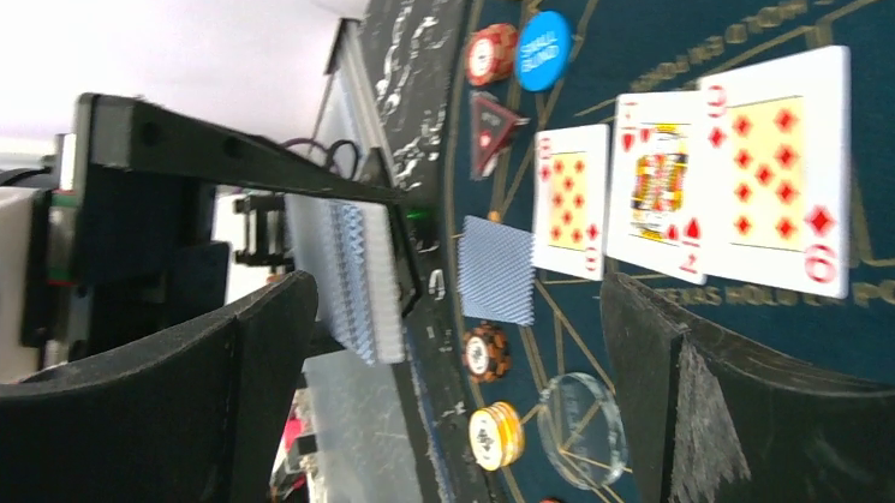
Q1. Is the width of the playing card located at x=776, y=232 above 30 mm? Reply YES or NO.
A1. YES

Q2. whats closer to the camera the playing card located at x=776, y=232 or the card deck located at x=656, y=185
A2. the playing card

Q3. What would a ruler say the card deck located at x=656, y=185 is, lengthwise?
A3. approximately 88 mm

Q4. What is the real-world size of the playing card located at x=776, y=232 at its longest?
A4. approximately 89 mm

